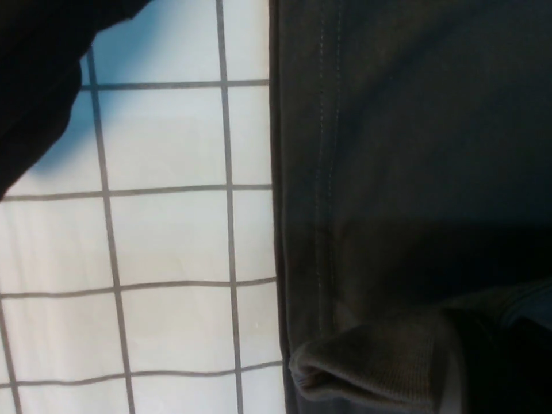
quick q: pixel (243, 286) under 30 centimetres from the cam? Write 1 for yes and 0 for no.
1
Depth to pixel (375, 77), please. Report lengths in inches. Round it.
Approx. 8 inches.
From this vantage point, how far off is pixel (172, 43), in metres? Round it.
Approx. 0.19 metres.
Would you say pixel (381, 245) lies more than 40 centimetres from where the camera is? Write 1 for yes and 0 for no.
0
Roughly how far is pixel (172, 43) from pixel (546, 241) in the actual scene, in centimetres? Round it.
Approx. 17 centimetres.
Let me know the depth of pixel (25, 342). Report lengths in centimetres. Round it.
Approx. 22 centimetres.
